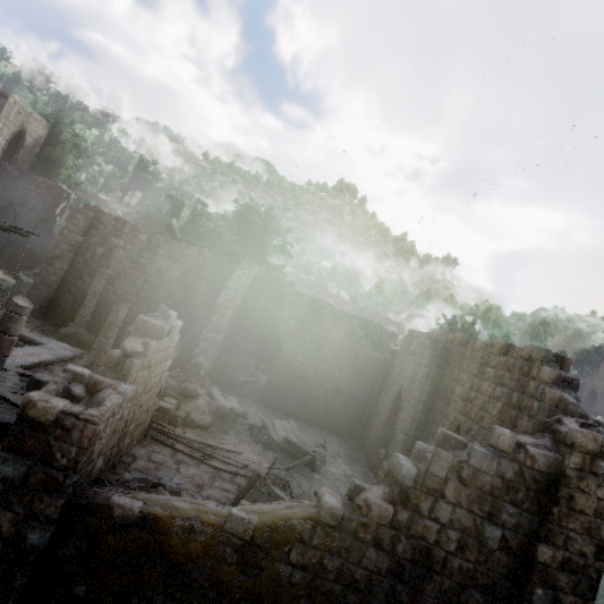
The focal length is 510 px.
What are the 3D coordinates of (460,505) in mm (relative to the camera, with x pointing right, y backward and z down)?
(3106, -10099, 3857)

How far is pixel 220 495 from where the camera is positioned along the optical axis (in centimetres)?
1530

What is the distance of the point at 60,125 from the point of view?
42.6m

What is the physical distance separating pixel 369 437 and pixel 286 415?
480 centimetres

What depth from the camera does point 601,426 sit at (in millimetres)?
10637

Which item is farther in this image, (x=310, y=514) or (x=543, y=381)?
(x=543, y=381)

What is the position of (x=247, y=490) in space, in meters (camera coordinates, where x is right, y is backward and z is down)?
(-1.39, -14.71, 5.02)

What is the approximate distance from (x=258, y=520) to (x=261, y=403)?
1946cm

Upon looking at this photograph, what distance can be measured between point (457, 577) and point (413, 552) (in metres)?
0.95

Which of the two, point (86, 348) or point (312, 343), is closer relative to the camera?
point (86, 348)

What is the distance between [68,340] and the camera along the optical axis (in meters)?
26.5

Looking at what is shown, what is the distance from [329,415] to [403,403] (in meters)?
7.50

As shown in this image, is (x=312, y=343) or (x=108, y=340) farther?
(x=312, y=343)

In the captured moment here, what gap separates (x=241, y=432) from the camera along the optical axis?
22258 millimetres

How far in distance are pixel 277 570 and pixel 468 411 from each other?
810 centimetres

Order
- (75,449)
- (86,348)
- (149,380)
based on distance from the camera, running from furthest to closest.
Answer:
(86,348), (149,380), (75,449)

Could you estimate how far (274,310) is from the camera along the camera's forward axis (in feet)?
97.6

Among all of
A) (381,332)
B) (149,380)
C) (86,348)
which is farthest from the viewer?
(381,332)

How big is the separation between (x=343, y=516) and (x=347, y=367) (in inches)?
776

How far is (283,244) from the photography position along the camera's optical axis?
58648 mm

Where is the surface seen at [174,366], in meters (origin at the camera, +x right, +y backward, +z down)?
(-6.92, -29.62, 3.39)

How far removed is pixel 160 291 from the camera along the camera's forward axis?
97.6 ft

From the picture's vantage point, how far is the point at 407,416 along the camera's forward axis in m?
22.1
